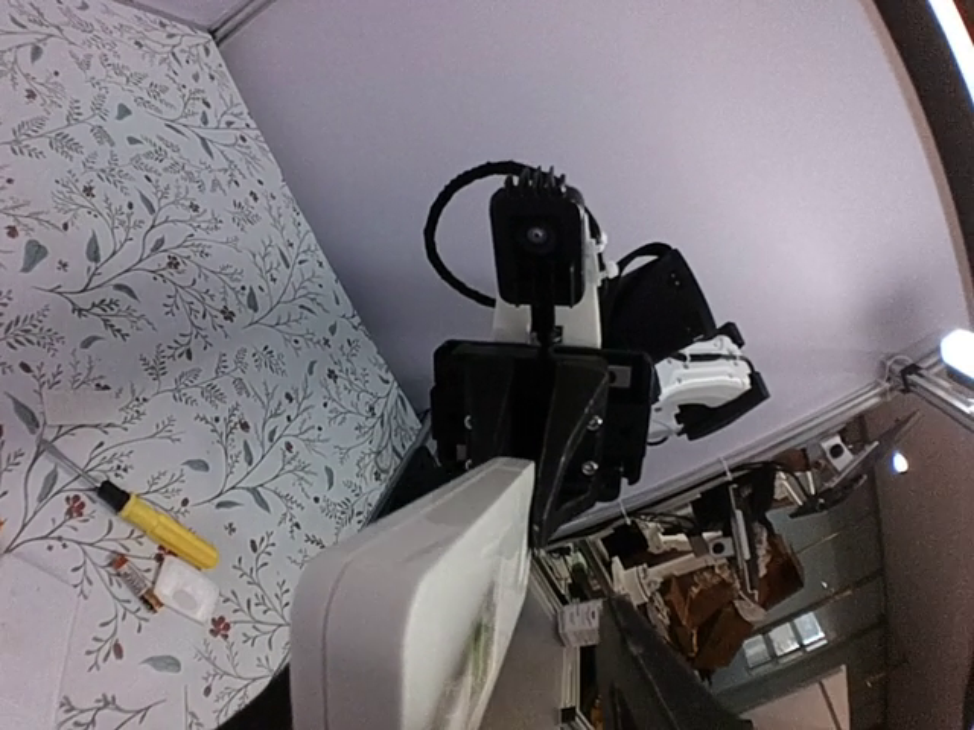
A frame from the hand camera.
Measured along the approach axis, the fingertips are short of the yellow-handled screwdriver by 13.6 cm.
To be in line with the yellow-handled screwdriver, the fingertips should slide 22.3 cm to the left.
